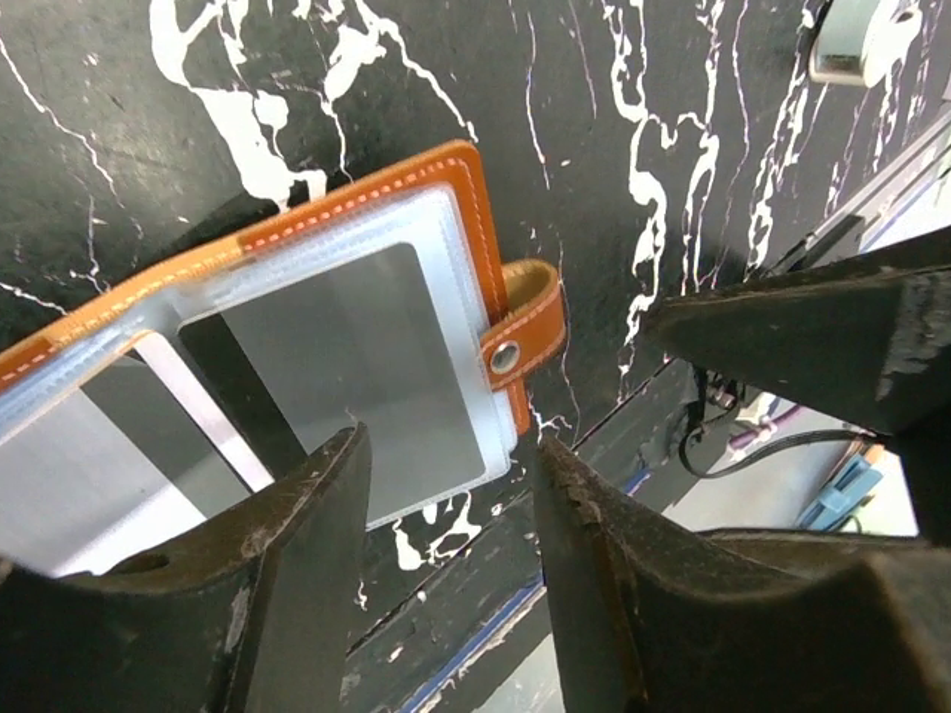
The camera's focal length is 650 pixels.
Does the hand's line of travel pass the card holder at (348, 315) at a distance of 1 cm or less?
No
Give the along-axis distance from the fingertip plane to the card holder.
2.1 cm ahead.
